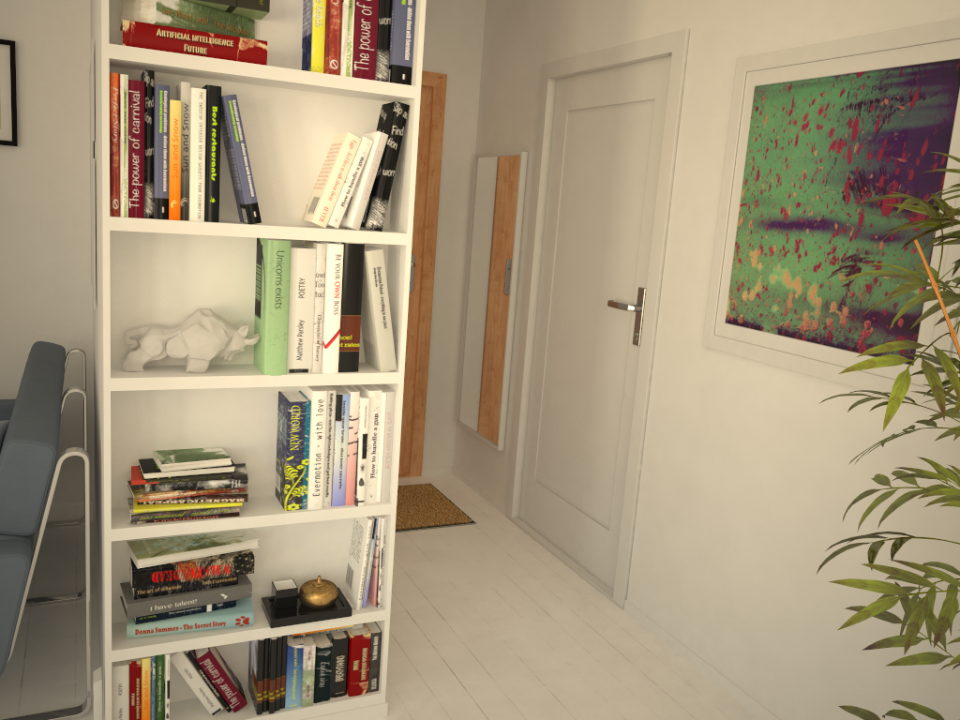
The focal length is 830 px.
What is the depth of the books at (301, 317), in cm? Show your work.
Edge pixels: (303, 247), (299, 372)
Real span: about 31.6 cm
Apparent span = sqrt((303 - 299)^2 + (372 - 247)^2) = 125 px
Distance from the camera = focal length * real span / apparent span = 830 * 31.6 / 125 = 209.8 cm
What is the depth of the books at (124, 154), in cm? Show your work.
Edge pixels: (124, 73), (123, 217)
Real span: about 32.5 cm
Apparent span = sqrt((124 - 123)^2 + (217 - 73)^2) = 144 px
Distance from the camera = focal length * real span / apparent span = 830 * 32.5 / 144 = 187.3 cm
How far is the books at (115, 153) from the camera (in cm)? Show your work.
Edge pixels: (115, 72), (114, 217)
Real span: about 32.7 cm
Apparent span = sqrt((115 - 114)^2 + (217 - 72)^2) = 145 px
Distance from the camera = focal length * real span / apparent span = 830 * 32.7 / 145 = 187.2 cm
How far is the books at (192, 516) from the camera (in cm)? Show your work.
Edge pixels: (130, 519), (239, 512)
Real span: about 27.2 cm
Apparent span = sqrt((239 - 130)^2 + (519 - 512)^2) = 109 px
Distance from the camera = focal length * real span / apparent span = 830 * 27.2 / 109 = 207.1 cm
